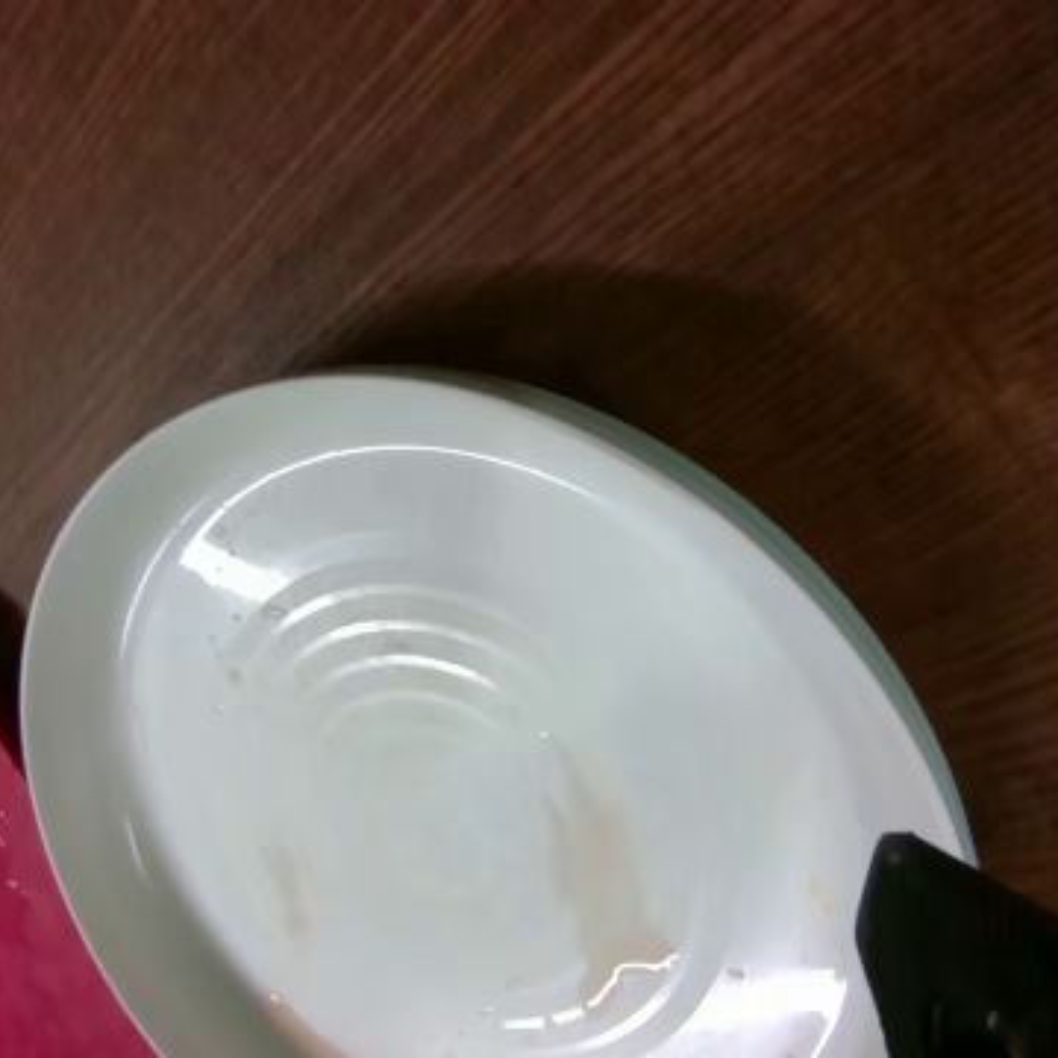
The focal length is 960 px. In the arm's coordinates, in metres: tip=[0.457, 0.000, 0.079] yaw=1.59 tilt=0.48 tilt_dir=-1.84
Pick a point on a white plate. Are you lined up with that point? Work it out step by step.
White plate: at (471, 733)
Where the gripper would land: (609, 612)
Error right in the image ≈ -0.026 m
Error up in the image ≈ -0.032 m
Image right, in the arm's axes = (cos(yaw), sin(yaw)) = (cos(1.59), sin(1.59)) = (-0.019, 1.000)
Image up, in the arm's axes = (-sin(yaw), cos(yaw)) = (-1.000, -0.019)
Move = error right · image right + error up · image up = -0.026 · (-0.019, 1.000) + (-0.032) · (-1.000, -0.019) = (0.032, -0.025) m
New position = tip + move = (0.457, 0.000) + (0.032, -0.025) = (0.489, -0.025) m
Distance to move = √(0.032² + (-0.025)²) = 0.041 m
Lined up (within 0.02 m)? 0.041 ≥ 0.02, so no
